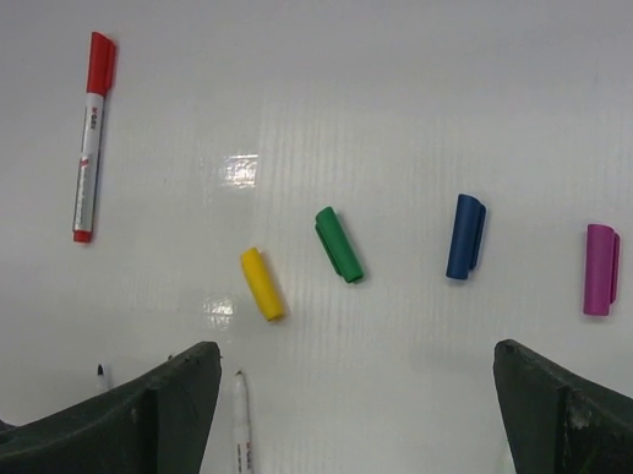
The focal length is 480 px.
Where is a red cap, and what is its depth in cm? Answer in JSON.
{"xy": [101, 65], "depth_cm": 31.7}
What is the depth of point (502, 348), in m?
0.141
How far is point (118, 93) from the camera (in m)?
0.321
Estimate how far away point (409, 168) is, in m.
0.256
